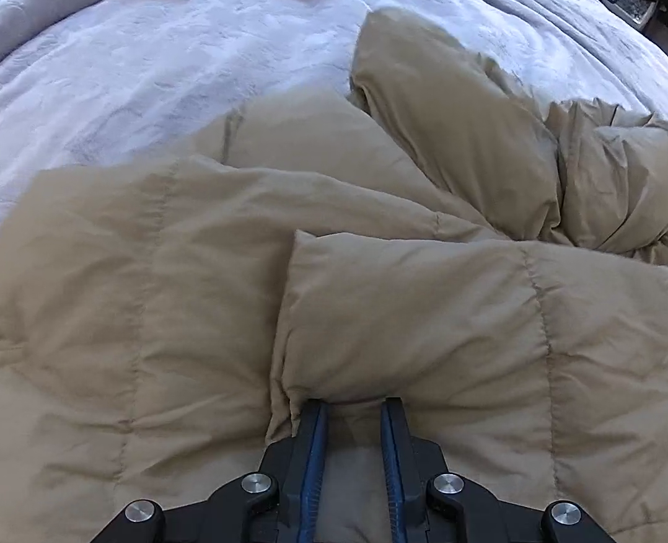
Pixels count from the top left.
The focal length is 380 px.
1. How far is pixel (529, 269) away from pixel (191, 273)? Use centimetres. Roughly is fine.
12
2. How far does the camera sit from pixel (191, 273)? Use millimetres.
116
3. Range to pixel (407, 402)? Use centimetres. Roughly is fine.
11
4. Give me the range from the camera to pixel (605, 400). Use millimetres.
102
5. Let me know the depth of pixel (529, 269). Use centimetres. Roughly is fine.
13
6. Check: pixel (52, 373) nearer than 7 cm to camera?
no
